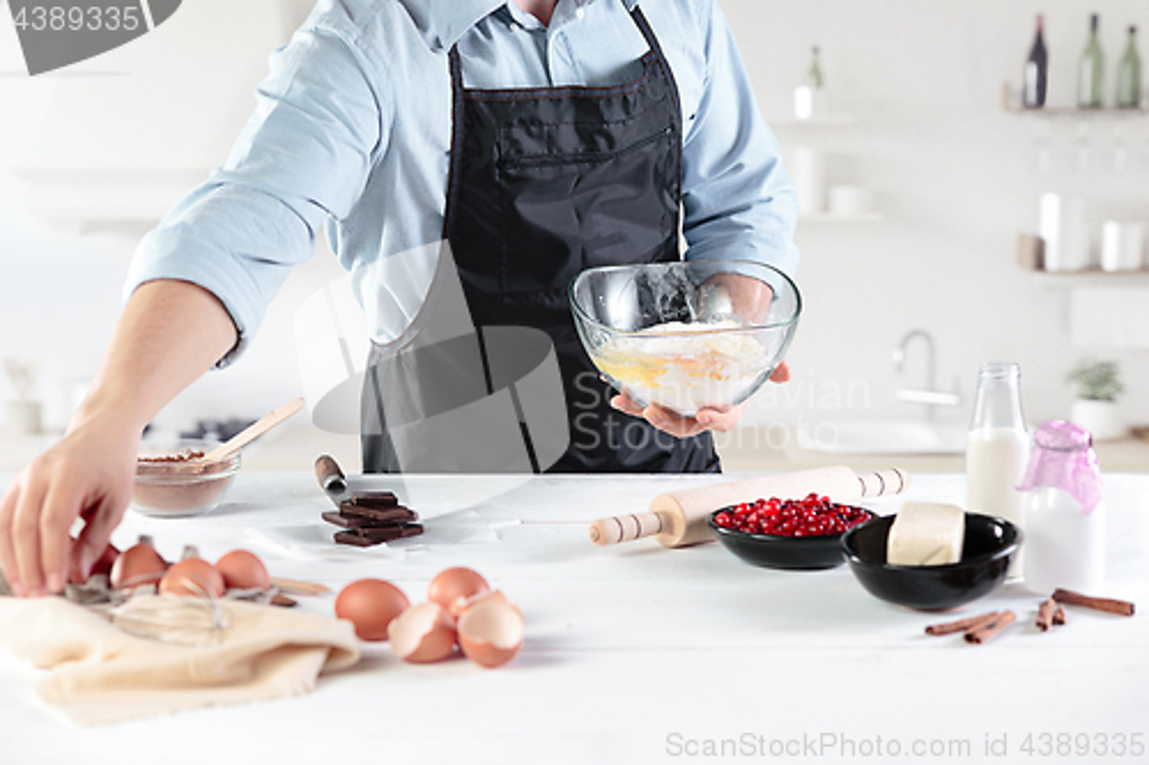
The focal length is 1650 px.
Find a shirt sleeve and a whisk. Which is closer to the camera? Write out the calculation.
Shirt sleeve: pixel (276, 182), depth ≈ 155.1 cm
Whisk: pixel (164, 609), depth ≈ 127.1 cm
Compare the depths: 127.1 < 155.1
Closer: whisk
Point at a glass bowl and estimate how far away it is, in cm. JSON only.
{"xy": [685, 329], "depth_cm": 158.3}
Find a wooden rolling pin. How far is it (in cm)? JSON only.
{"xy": [708, 499], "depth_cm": 156.7}
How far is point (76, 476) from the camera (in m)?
1.281
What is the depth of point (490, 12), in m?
1.758
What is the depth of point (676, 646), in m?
1.310
